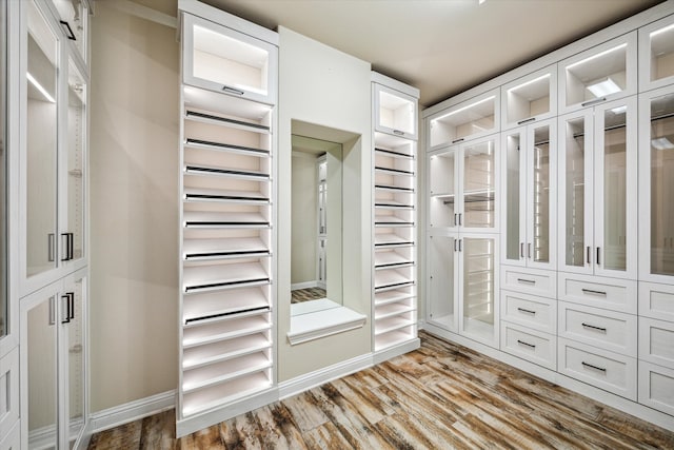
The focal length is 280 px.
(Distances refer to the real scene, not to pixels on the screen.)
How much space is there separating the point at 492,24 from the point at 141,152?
9.64ft

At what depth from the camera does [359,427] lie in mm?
1981

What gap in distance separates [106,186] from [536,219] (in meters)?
3.62

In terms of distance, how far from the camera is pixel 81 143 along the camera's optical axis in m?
1.77

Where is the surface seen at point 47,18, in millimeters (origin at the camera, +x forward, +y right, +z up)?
(1273, -1321, 943)

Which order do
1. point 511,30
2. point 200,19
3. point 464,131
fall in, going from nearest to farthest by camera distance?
point 200,19, point 511,30, point 464,131

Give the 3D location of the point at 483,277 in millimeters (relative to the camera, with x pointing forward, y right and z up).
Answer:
(3158, 1664, -597)

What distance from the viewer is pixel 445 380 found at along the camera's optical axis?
2.56m

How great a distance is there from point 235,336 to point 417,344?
6.81 feet

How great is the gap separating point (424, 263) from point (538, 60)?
2489mm

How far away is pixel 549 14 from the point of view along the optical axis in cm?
214

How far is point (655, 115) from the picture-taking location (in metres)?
2.04

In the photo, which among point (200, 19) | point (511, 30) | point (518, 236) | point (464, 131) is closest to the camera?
point (200, 19)

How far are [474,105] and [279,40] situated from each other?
2269 mm

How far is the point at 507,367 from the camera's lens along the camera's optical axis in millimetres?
2801

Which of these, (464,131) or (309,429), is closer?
(309,429)

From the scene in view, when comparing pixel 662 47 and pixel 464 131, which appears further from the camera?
pixel 464 131

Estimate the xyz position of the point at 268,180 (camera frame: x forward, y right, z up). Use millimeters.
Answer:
(2205, -546, 350)

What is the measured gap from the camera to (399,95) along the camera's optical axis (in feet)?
9.96

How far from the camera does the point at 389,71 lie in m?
3.00

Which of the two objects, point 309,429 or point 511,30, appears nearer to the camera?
point 309,429

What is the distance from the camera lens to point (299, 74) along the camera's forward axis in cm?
238

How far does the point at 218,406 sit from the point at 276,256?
114 cm
